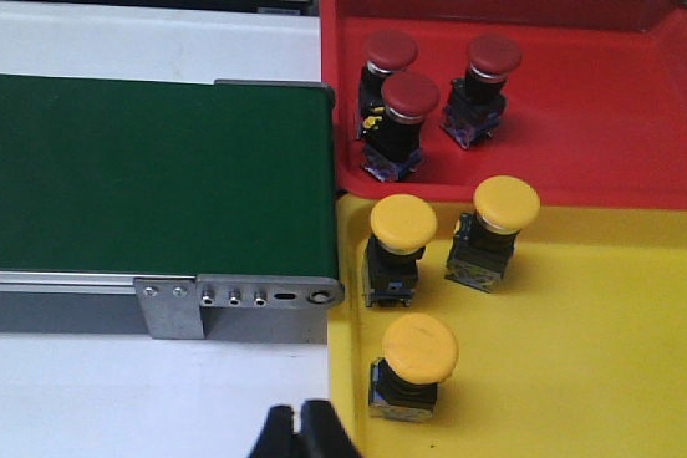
Q1. If you read the image row by row starting at the bottom edge, which of the red button located at [391, 49] or the yellow cap located at [421, 347] comes up first?
A1. the yellow cap

Q2. Does moving the red tray located at [598, 130] to the image centre require increasing its x-coordinate?
A2. no

